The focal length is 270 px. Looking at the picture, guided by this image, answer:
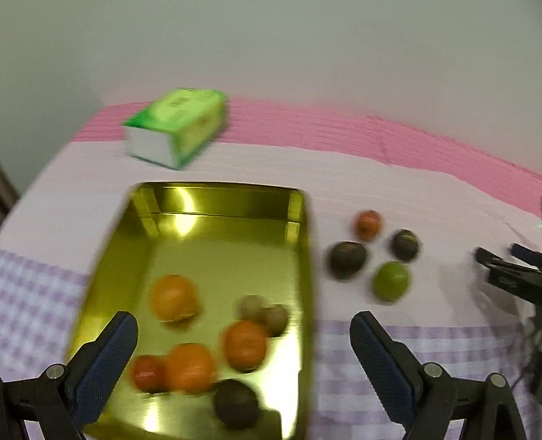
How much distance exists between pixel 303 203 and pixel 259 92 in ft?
1.025

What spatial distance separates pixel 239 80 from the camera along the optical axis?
448 mm

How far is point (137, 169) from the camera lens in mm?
335

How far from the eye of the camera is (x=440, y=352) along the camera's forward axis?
198mm

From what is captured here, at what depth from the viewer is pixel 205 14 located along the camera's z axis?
35.1 centimetres

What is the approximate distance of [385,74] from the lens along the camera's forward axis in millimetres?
404

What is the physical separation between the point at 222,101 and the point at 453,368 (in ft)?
1.447

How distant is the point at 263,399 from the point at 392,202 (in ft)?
0.892

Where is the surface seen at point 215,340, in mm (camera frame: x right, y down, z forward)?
(-44, 98, 200)

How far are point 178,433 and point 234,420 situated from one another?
0.181ft

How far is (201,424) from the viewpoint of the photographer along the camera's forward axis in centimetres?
15.3

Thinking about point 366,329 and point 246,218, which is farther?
point 246,218

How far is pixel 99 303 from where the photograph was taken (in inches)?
7.17

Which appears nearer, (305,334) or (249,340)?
(249,340)

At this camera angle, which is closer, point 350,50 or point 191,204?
point 191,204

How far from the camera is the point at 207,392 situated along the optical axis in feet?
0.558

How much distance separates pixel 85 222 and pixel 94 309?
0.144 metres

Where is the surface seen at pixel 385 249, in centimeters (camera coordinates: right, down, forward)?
(12.4, 3.0, 27.4)

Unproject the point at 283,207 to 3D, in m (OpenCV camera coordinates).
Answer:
(0.012, -0.012, 0.270)

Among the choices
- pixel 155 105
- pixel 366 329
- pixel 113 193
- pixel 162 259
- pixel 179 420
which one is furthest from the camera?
pixel 155 105

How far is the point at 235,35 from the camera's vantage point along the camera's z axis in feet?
1.253

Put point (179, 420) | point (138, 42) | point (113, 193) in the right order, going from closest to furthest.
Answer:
point (179, 420)
point (113, 193)
point (138, 42)

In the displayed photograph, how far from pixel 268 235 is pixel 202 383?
6.23 inches
